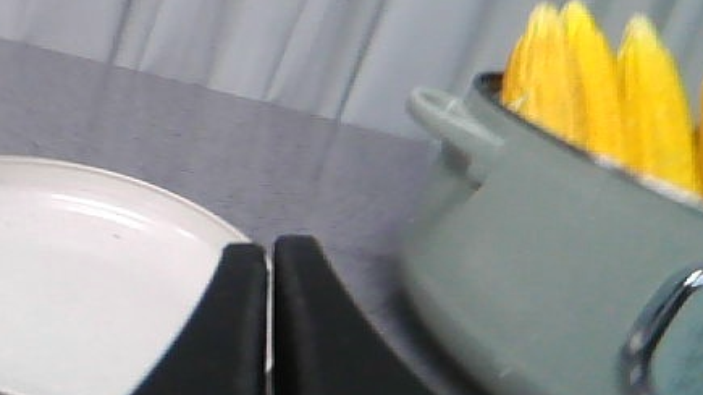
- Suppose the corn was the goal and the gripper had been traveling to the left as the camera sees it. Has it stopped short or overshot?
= overshot
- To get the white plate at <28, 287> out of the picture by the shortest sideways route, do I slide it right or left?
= left
